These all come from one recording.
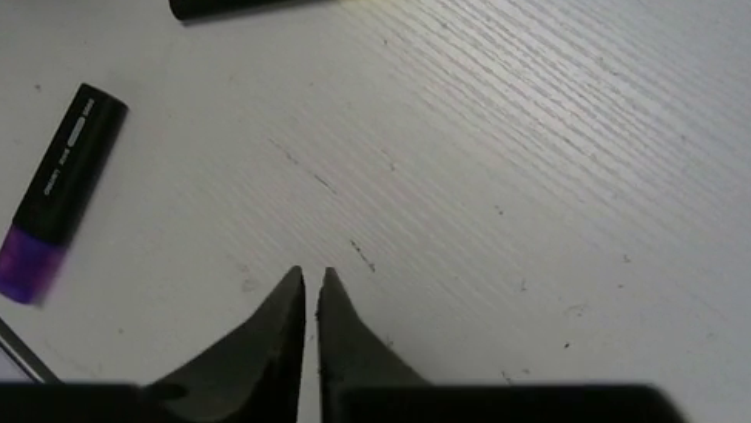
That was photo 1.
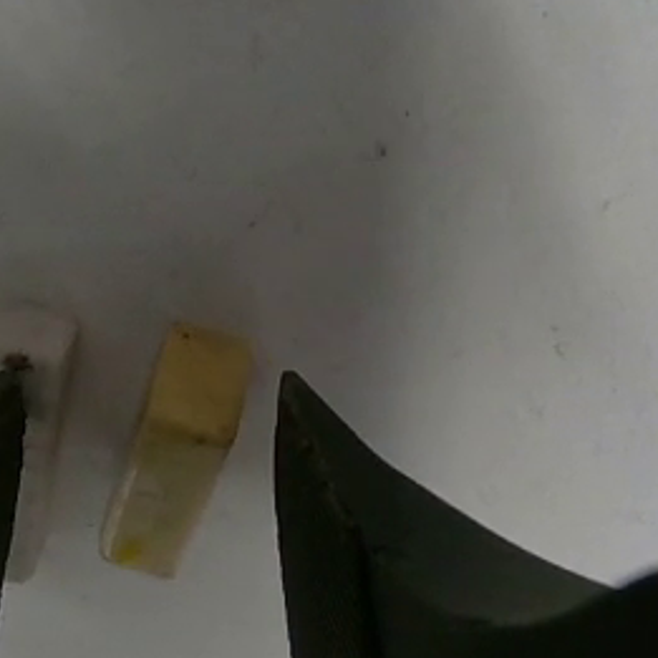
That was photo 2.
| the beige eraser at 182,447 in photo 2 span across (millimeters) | 13 |
